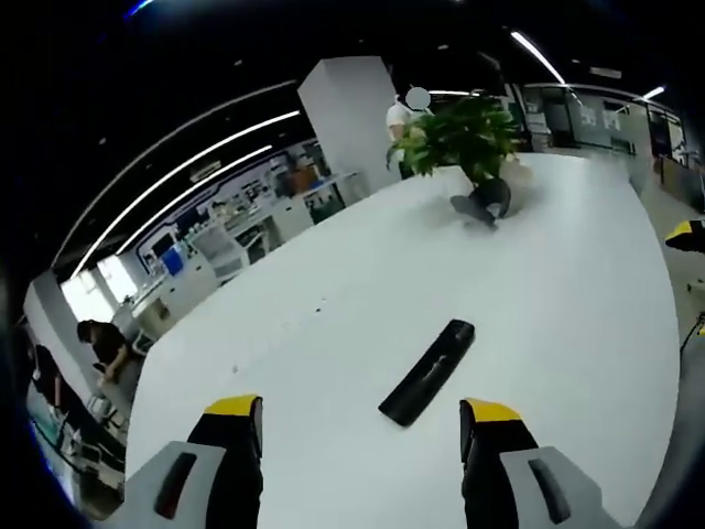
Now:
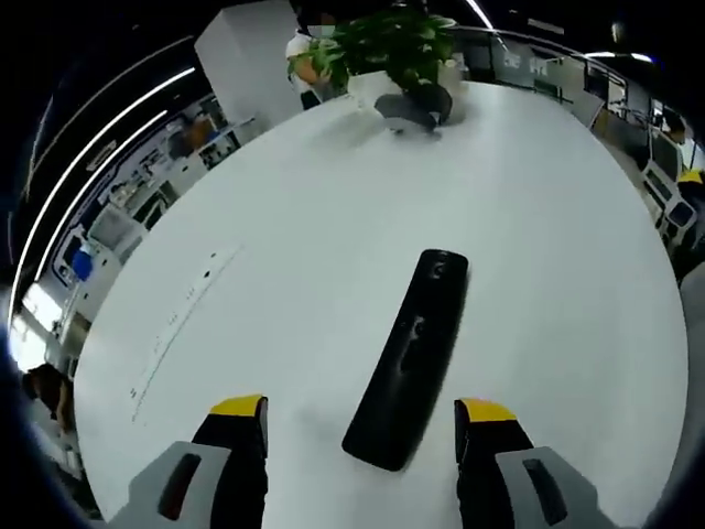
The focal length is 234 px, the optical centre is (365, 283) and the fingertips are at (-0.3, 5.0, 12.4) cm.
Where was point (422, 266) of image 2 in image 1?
[448, 328]
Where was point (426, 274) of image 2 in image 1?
[451, 333]
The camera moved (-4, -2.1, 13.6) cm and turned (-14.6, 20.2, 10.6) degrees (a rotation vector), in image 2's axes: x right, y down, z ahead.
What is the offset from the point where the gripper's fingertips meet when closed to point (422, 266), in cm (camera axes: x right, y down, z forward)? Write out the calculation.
In image 1: (448, 328)
Lens distortion: too large to triangulate
Depth: about 16.8 cm
Right of the camera = (x - centre x) * depth / focal length = (422 - 365) * 16.8 / 234 = 4.1 cm
Down from the camera = (y - centre y) * depth / focal length = (266 - 283) * 16.8 / 234 = -1.2 cm
Offset = (right, down, depth) - fingertips = (4.1, -1.2, 16.8) - (-0.3, 5.0, 12.4) = (4.4, -6.2, 4.4) cm
Would the fingertips close on that exact spot? no
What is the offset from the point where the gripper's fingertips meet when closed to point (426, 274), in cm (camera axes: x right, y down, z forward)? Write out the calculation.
In image 1: (451, 333)
Lens distortion: too large to triangulate
Depth: about 16.1 cm
Right of the camera: about 4.4 cm
Down from the camera: about -0.6 cm
Offset = (right, down, depth) - fingertips = (4.4, -0.6, 16.1) - (-0.3, 5.0, 12.4) = (4.7, -5.6, 3.7) cm
Would the fingertips close on that exact spot? no
